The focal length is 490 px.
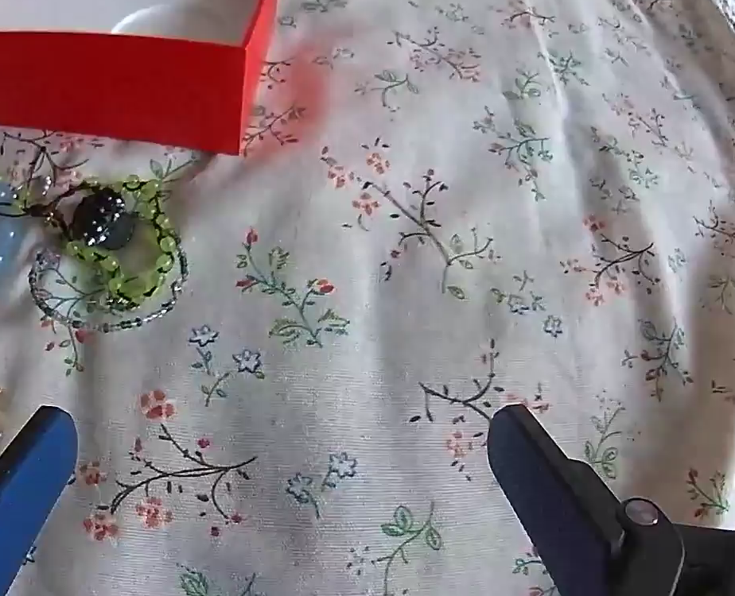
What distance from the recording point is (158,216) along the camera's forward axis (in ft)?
0.568

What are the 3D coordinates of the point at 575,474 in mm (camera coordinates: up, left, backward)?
(-33, -40, -81)

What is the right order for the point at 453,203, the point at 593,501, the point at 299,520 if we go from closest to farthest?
the point at 593,501
the point at 299,520
the point at 453,203

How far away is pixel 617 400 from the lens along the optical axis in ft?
0.632

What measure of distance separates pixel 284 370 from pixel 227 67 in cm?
10.9

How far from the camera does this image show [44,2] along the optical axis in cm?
16.6

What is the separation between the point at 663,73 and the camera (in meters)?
0.312

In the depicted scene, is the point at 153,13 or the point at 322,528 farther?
the point at 153,13

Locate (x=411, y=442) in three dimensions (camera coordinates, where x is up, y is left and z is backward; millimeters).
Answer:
(-50, -16, -164)

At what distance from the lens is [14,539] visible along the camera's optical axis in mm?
62

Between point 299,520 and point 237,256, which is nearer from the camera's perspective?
point 299,520

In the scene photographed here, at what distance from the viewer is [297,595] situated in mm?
134

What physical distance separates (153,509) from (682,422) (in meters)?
0.222

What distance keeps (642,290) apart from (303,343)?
0.549 feet

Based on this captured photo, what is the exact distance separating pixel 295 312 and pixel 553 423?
110 millimetres

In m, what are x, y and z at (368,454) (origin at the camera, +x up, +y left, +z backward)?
(-0.052, -0.001, -0.158)

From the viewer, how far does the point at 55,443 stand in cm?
8.2

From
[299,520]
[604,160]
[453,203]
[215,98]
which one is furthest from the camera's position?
[604,160]

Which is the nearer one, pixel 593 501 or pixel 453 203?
pixel 593 501

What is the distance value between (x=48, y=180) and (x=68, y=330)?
69 millimetres

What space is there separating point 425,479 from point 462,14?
0.913 ft

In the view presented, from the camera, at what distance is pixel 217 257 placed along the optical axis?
0.179 m

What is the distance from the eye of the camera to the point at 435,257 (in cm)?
19.8
